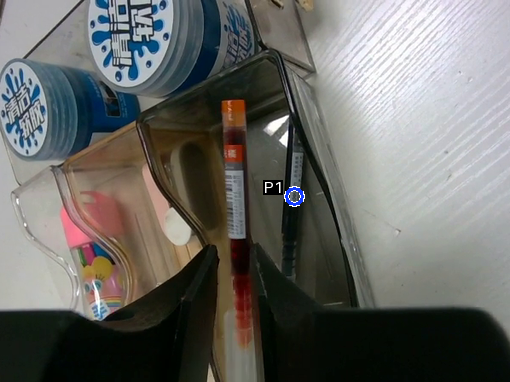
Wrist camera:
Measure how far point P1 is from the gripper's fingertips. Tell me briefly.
Roughly 0.061 m.
